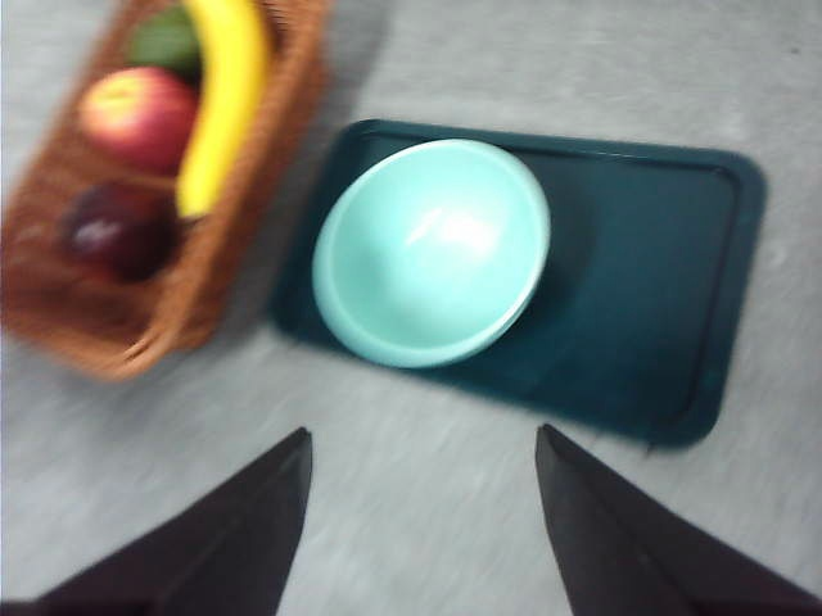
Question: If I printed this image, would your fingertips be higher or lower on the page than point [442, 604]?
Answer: higher

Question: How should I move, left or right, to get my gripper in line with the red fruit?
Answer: left

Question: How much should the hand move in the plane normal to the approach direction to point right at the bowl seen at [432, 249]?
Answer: right 6 millimetres; down 23 millimetres

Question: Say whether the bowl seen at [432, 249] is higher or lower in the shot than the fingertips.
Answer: higher

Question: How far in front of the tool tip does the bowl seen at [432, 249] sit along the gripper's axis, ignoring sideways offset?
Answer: about 236 millimetres

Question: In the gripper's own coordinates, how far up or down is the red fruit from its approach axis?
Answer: up 49 millimetres

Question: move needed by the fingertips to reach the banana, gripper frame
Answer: left 131 millimetres; up 59 millimetres; forward 300 millimetres

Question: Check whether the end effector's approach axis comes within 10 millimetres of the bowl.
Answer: nope

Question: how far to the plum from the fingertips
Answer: about 328 millimetres

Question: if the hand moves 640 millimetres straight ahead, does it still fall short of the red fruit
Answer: nope

